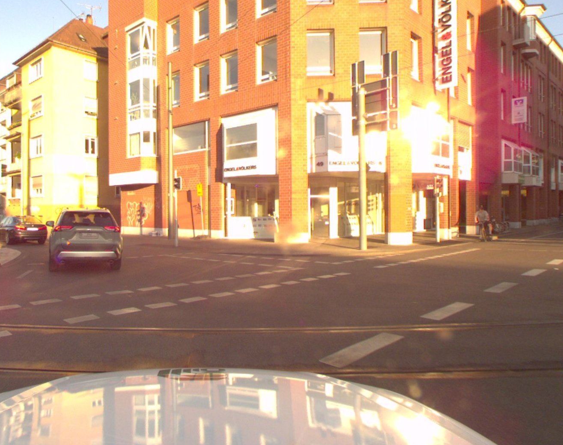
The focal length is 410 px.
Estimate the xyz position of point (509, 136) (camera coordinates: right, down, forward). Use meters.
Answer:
(15.59, -6.13, 33.97)

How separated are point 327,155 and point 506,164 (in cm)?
1880

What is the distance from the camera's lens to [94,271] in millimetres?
9759

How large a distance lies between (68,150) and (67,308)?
96.5 feet

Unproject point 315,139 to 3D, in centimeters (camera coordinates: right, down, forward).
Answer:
(135, -375, 1975)

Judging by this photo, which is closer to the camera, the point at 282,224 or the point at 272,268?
the point at 272,268

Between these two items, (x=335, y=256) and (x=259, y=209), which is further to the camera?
(x=259, y=209)

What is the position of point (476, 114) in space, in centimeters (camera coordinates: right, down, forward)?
(1120, -643, 2803)

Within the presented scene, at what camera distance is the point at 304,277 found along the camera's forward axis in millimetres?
9894

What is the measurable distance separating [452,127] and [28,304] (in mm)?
24592

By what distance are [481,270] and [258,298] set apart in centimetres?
675

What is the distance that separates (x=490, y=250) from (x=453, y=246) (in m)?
2.15

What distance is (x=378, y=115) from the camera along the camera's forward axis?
56.5ft

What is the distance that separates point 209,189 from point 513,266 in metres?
14.7

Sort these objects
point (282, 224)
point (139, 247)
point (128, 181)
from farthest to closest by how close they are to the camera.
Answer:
point (128, 181)
point (282, 224)
point (139, 247)

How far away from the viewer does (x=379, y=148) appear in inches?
788

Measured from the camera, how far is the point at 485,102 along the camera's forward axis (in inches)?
1280

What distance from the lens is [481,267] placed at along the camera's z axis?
1228 cm

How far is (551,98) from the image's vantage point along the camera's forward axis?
44017 mm

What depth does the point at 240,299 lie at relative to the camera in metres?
7.07

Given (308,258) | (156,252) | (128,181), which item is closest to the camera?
(308,258)

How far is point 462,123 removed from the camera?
1063 inches

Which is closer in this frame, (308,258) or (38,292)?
(38,292)
